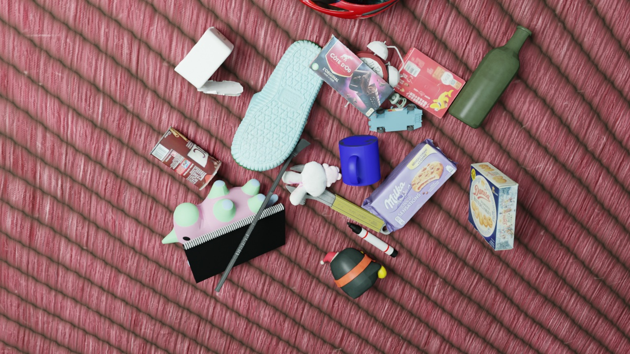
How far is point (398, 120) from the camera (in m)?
0.910
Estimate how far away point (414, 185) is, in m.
0.938
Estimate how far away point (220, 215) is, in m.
0.866
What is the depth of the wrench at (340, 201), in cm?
98.6
